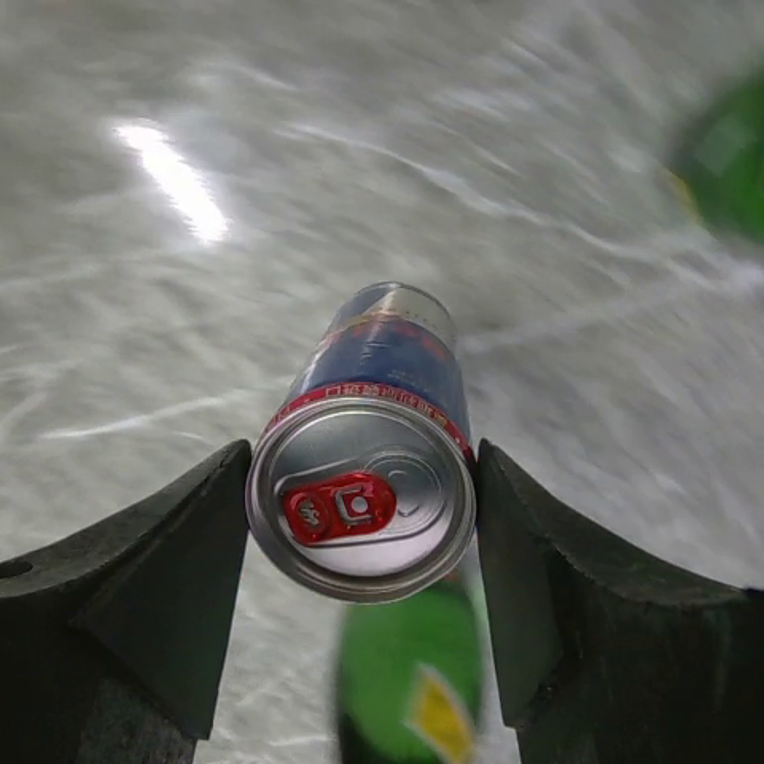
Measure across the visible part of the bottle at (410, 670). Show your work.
Real span ≈ 6.1 cm
Edges: (338, 670), (483, 670)
Span in pixels = 483 − 338 = 145 px
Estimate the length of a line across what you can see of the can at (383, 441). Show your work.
Real span ≈ 4.7 cm
Edges: (253, 455), (469, 433)
Span in pixels = √((469 − 253)² + (455 − 433)²) = 217 px
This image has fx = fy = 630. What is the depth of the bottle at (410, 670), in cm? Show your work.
Depth = focal length × real span ÷ span in pixels = 630 × 6.1 ÷ 145 = 26.5 cm
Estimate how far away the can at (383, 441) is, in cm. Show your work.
Depth = focal length × real span ÷ span in pixels = 630 × 4.7 ÷ 217 = 13.6 cm
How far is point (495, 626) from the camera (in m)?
0.12
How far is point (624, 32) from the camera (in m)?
0.25
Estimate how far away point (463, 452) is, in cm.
13.2
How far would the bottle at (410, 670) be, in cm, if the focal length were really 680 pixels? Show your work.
Depth = focal length × real span ÷ span in pixels = 680 × 6.1 ÷ 145 = 28.6 cm
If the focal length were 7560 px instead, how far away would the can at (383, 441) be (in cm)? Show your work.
Depth = focal length × real span ÷ span in pixels = 7560 × 4.7 ÷ 217 = 163.7 cm
